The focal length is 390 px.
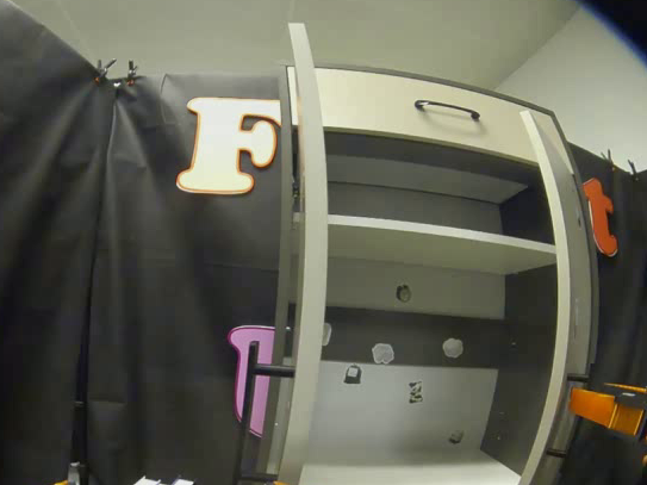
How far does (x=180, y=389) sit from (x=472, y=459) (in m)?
0.672

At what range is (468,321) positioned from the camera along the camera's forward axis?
759 millimetres

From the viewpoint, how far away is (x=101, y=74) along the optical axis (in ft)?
2.714

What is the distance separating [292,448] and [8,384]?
55.6cm

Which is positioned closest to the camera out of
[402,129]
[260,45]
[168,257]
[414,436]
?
[402,129]

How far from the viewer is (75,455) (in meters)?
0.573

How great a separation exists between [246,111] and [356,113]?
1.420ft

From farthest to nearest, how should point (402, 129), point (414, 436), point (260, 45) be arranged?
point (260, 45), point (414, 436), point (402, 129)

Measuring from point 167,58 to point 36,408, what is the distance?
112.7 centimetres

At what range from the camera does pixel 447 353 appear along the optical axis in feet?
2.417

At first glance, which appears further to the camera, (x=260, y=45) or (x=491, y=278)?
(x=260, y=45)

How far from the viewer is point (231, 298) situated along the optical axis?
30.89 inches

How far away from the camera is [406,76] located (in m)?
0.587

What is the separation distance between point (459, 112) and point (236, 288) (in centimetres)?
59.8

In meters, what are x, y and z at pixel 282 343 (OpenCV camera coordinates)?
(-0.046, 0.137, 0.443)

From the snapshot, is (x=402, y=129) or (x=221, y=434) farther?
(x=221, y=434)

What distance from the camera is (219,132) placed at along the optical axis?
0.870m

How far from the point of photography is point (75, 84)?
68.7 centimetres

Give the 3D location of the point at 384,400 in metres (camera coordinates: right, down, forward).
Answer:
(0.143, 0.341, 0.705)

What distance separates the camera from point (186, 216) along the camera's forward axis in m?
0.816

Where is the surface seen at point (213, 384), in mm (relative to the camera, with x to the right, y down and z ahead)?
(-225, 346, 740)

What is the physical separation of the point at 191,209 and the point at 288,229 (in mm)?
419

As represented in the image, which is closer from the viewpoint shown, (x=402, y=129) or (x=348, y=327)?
(x=402, y=129)
